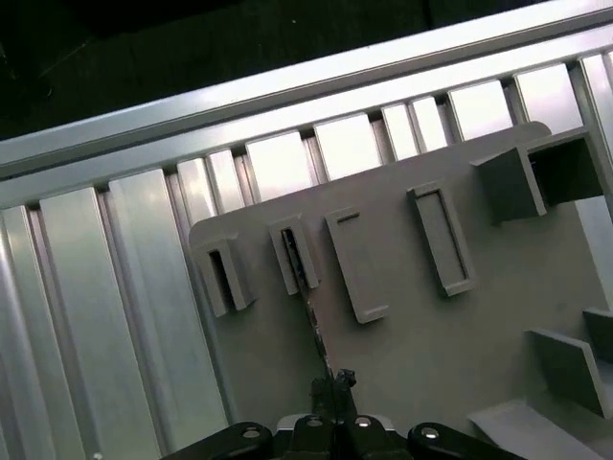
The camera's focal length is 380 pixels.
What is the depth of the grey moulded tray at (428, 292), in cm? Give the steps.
Real size ≈ 21.1 cm
Edges: (219, 360), (589, 250)
Size in pixels = √((589 − 219)² + (360 − 250)²) = 386 px
Depth = focal length × real size / size in pixels = 380 × 21.1 / 386 = 20.8 cm
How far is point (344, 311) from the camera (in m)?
0.20
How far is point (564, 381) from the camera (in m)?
0.18
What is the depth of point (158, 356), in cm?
20.6
